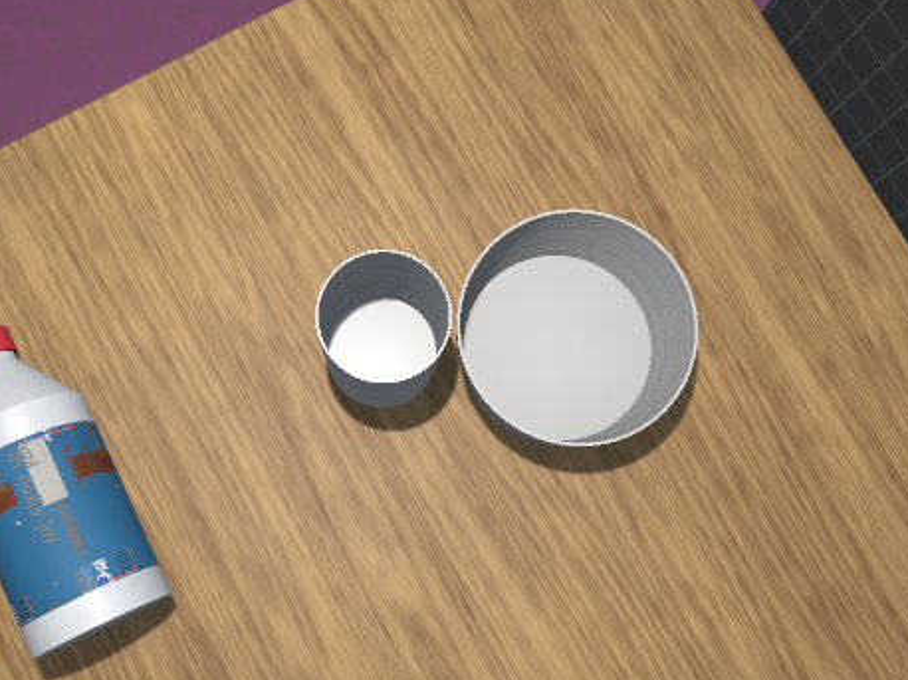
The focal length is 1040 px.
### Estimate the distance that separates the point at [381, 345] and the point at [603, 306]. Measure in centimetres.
12

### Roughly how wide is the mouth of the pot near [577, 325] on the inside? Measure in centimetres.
11

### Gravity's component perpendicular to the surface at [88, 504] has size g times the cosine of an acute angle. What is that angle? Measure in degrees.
41

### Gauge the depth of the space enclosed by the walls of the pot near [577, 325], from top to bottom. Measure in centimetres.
6

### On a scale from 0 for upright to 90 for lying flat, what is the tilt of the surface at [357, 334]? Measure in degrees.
90

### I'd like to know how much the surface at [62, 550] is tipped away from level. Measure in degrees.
9

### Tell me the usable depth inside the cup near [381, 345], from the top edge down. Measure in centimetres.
9

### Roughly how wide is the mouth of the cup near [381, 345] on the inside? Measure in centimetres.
6

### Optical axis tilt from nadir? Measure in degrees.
12

